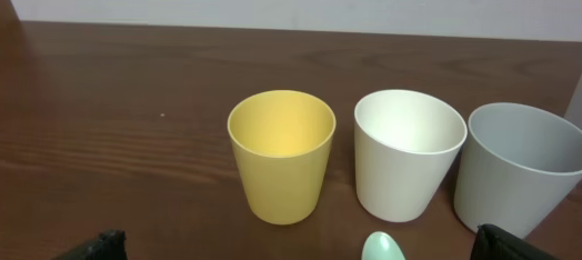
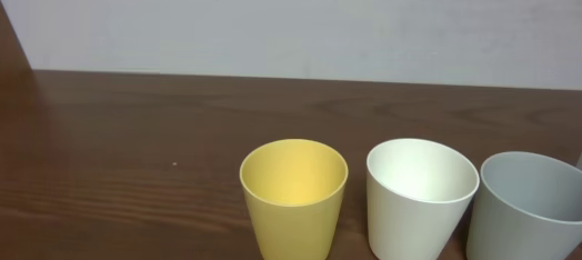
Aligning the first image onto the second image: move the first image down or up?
down
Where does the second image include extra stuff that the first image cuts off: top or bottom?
top
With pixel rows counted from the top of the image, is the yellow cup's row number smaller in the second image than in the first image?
no
